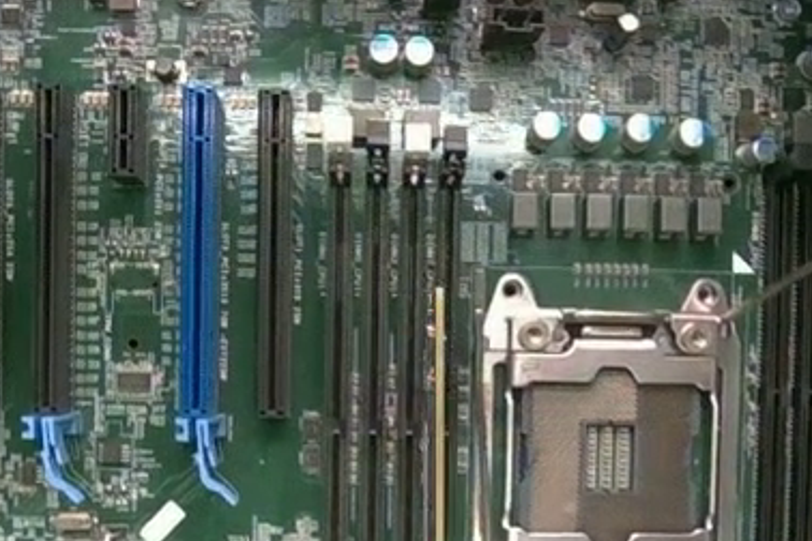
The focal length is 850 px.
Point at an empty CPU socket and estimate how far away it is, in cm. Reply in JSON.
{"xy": [606, 451], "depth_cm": 24.4}
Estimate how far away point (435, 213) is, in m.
0.24
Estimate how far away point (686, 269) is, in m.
0.24
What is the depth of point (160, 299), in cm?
24.0
